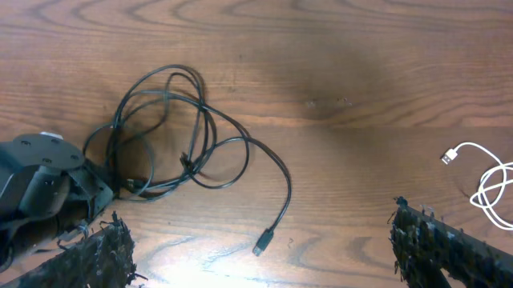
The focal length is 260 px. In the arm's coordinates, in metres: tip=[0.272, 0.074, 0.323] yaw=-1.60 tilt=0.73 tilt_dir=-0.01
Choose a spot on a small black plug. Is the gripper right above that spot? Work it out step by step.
Small black plug: at (264, 240)
Where the gripper would land: (258, 225)
Error right in the picture ~ 0.010 m
Error up in the picture ~ -0.022 m
Picture right, in the arm's axes = (cos(yaw), sin(yaw)) = (cos(-1.60), sin(-1.60)) = (-0.029, -1.000)
Picture up, in the arm's axes = (-sin(yaw), cos(yaw)) = (1.000, -0.029)
Move = error right * picture right + error up * picture up = 0.010 * (-0.029, -1.000) + (-0.022) * (1.000, -0.029) = (-0.022, -0.009) m
Goal = tip + move = (0.272, 0.074) + (-0.022, -0.009) = (0.250, 0.065) m
Distance to move = sqrt((-0.022)**2 + (-0.009)**2) = 0.024 m
Lined up (within 0.02 m)? 0.024 >= 0.02, so no
